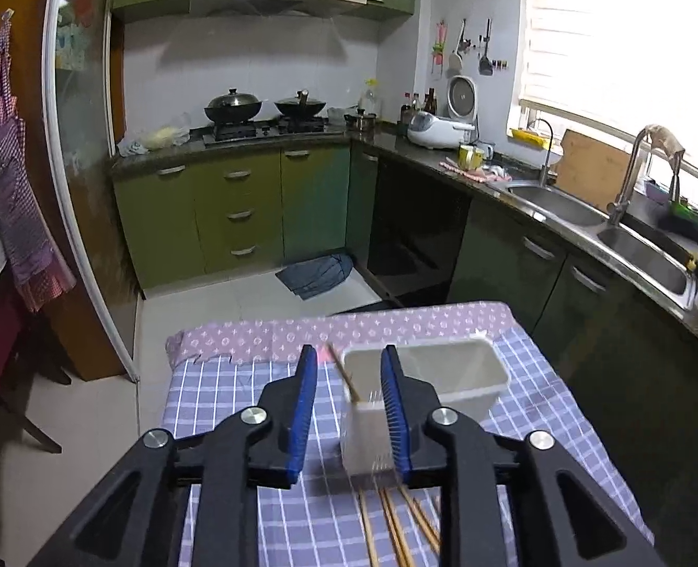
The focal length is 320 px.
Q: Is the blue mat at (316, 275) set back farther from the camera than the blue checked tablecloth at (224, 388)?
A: yep
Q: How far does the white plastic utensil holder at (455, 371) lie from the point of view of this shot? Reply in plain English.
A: Roughly 0.29 metres from the viewpoint.
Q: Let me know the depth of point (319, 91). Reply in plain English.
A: Somewhere near 1.90 metres.
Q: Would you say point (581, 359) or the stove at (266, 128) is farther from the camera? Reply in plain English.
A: It's the stove at (266, 128).
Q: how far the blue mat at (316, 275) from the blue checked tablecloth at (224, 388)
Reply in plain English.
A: It's about 1.52 metres.
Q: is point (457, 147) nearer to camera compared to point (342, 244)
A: yep
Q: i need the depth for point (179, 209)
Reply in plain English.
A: Depth: 1.43 metres.
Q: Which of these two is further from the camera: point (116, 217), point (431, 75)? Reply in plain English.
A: I think point (431, 75).
